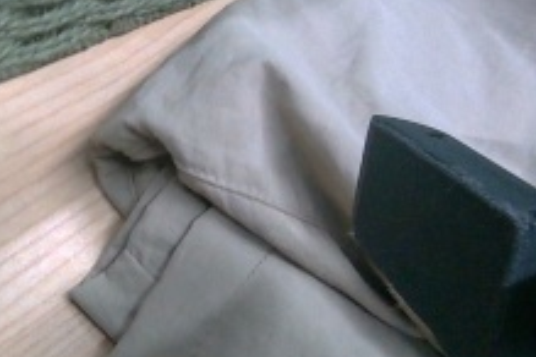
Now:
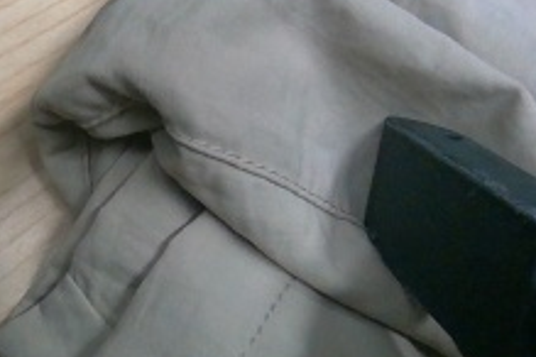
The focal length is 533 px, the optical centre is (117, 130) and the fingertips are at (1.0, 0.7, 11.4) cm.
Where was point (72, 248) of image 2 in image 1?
[127, 232]
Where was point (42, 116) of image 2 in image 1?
[101, 151]
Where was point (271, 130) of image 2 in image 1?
[242, 161]
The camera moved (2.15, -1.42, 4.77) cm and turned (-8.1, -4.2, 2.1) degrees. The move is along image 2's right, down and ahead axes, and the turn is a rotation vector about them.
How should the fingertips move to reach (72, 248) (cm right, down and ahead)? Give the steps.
Match in image 1: (127, 232)
Lens distortion: small
With the camera's turn undone = (127, 232) rotated by (8.1, 4.2, -2.1) degrees = (168, 155)
Disparity in x = 168 - 72 = 96 px
Pixels from centre = 168 - 117 = 51 px
Depth = (focal length × move right - pixels from centre × move ahead) / disparity = (533 × 2.15 - 51 × 4.77) / 96 = (1145.95 - 243.27) / 96 = 902.68 / 96 = 9.4 cm
Right of the camera = (x - centre x) × depth / focal length = (72 - 117) × 9.4 / 533 = -0.8 cm
Down from the camera = (y - centre y) × depth / focal length = (248 - 130) × 9.4 / 533 = 2.1 cm
Offset = (right, down, depth) - fingertips = (-0.8, 2.1, 9.4) - (1.0, 0.7, 11.4) = (-1.8, 1.4, -2.0) cm
Between the fingers? yes
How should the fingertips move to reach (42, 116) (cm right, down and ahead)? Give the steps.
Match in image 1: (101, 151)
Lens distortion: small
With the camera's turn undone = (101, 151) rotated by (8.1, 4.2, -2.1) degrees = (140, 75)
Disparity in x = 140 - 42 = 98 px
Pixels from centre = 140 - 117 = 23 px
Depth = (focal length × move right - pixels from centre × move ahead) / disparity = (533 × 2.15 - 23 × 4.77) / 98 = (1145.95 - 109.71) / 98 = 1036.24 / 98 = 10.6 cm
Right of the camera = (x - centre x) × depth / focal length = (42 - 117) × 10.6 / 533 = -1.5 cm
Down from the camera = (y - centre y) × depth / focal length = (116 - 130) × 10.6 / 533 = -0.3 cm
Offset = (right, down, depth) - fingertips = (-1.5, -0.3, 10.6) - (1.0, 0.7, 11.4) = (-2.5, -1.0, -0.8) cm
Between the fingers? maybe
